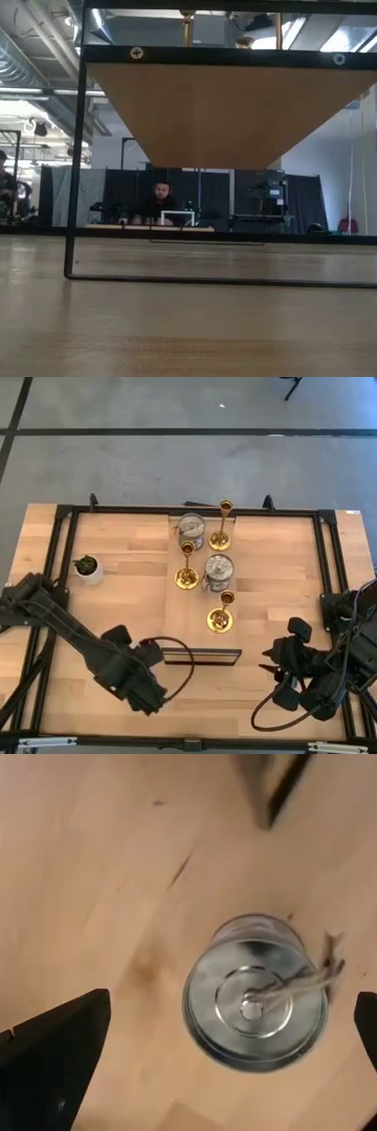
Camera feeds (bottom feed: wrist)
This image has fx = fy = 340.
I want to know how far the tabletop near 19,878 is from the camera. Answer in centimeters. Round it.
approx. 29 centimeters

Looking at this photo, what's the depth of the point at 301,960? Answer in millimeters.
approx. 178 millimeters

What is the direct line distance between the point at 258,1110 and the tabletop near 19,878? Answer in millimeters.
approx. 282 millimeters

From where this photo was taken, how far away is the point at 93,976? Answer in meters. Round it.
approx. 0.29 meters

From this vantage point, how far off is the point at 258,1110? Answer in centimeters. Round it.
approx. 29 centimeters

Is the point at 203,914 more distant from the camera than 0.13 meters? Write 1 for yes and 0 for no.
1

